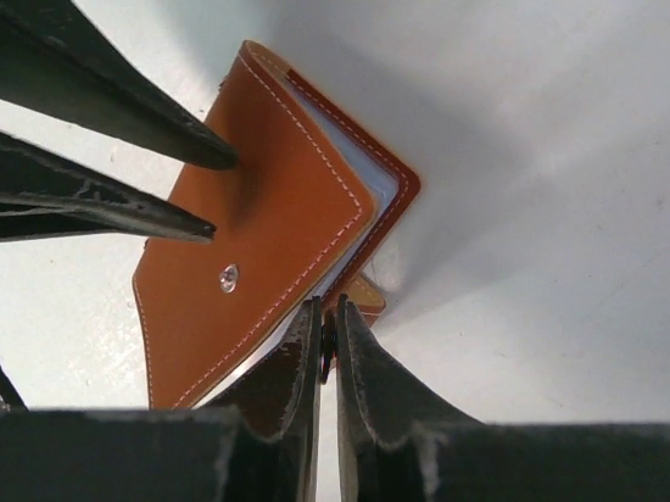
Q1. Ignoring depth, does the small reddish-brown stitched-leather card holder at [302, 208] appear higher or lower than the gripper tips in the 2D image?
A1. Higher.

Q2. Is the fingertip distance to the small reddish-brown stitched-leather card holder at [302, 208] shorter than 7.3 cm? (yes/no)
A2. Yes.

